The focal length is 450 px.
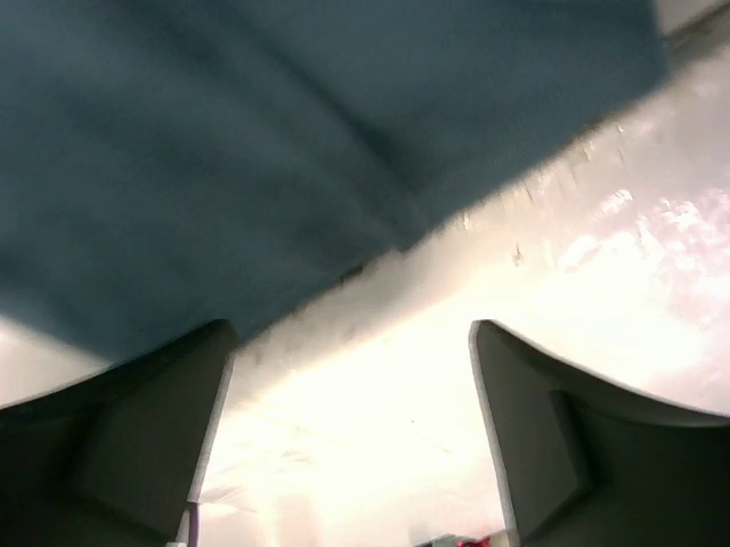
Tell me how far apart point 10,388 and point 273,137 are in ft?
0.571

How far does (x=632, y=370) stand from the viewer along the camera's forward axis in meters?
0.343

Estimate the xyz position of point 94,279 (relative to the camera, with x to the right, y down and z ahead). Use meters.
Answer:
(-0.101, 0.000, 0.163)

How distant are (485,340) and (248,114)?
0.314 feet

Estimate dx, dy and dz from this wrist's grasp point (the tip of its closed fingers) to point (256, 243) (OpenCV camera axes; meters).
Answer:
(-0.037, -0.030, 0.020)

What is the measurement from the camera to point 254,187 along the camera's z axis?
150 millimetres

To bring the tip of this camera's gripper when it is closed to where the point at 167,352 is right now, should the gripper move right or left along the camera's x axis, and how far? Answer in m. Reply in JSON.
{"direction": "left", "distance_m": 0.044}

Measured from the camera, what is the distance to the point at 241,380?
229mm

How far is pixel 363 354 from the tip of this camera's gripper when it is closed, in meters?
0.091

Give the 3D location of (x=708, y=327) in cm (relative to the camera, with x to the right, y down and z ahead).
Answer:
(24.4, 3.4, 31.5)

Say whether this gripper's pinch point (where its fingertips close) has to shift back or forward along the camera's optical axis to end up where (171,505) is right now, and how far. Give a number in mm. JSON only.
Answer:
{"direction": "back", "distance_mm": 45}

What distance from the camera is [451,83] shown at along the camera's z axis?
0.139 metres

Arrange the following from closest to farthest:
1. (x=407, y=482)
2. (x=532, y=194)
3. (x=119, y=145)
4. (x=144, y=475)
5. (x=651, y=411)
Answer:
(x=651, y=411), (x=144, y=475), (x=119, y=145), (x=532, y=194), (x=407, y=482)

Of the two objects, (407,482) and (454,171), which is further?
(407,482)

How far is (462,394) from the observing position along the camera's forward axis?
0.302 m

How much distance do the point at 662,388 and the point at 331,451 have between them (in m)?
0.295

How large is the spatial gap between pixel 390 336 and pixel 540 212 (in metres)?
0.094

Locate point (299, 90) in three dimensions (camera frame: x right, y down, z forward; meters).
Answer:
(-0.020, -0.055, 0.128)

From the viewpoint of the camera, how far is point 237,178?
146mm

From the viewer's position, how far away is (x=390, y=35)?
4.92 inches

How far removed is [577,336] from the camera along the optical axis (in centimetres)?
27.8

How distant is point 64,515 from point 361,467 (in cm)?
31.8

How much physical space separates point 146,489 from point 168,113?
0.097 m

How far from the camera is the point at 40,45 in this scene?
10.4 centimetres

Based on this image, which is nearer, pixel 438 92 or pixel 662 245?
pixel 438 92

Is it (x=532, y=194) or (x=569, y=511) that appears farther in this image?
(x=532, y=194)

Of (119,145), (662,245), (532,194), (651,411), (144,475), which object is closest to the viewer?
(651,411)
